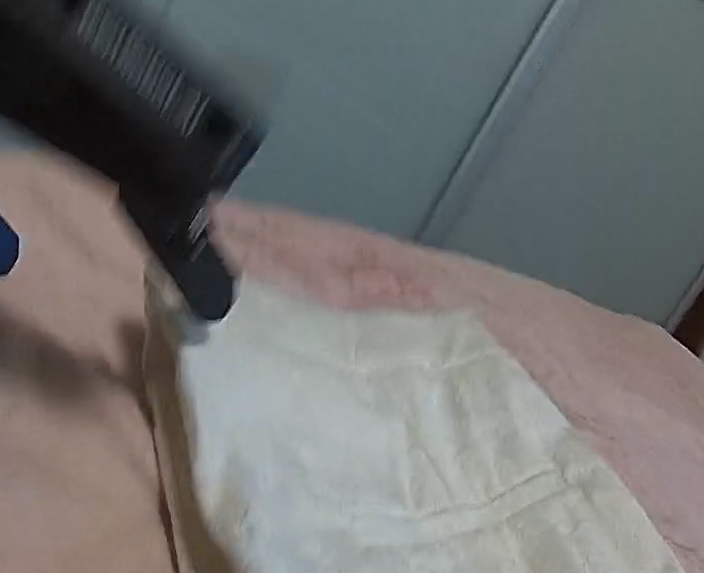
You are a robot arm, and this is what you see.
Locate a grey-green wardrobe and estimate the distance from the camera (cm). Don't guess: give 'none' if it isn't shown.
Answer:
(403, 14), 88.0 cm
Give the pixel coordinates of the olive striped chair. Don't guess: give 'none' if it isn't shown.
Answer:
none
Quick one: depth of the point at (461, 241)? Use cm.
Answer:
114.9
